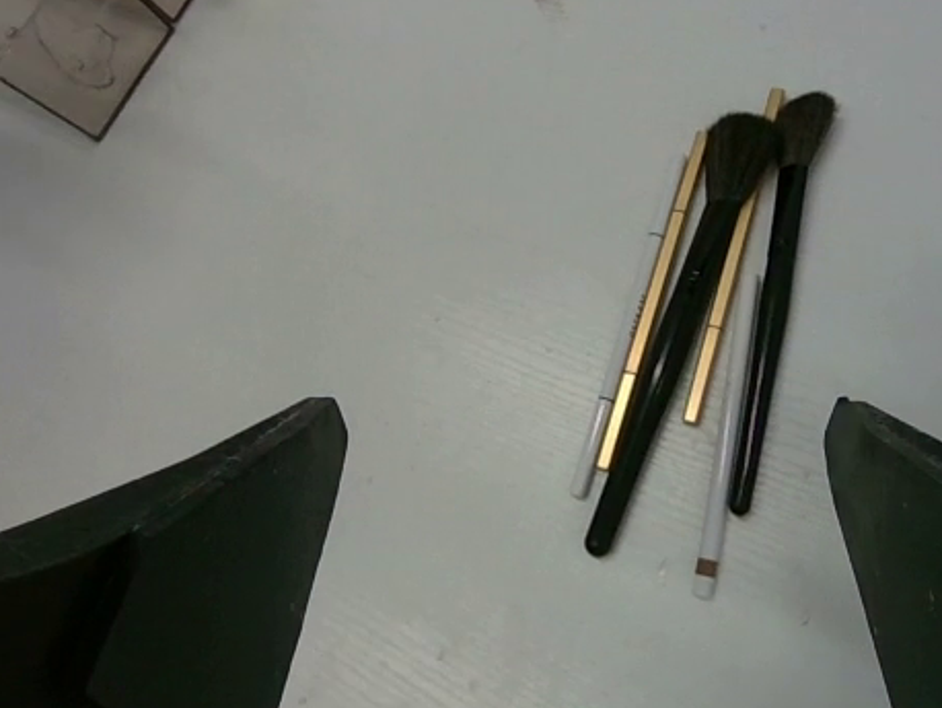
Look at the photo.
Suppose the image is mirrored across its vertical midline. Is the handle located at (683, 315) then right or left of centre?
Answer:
left
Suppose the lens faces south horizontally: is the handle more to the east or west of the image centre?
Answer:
west
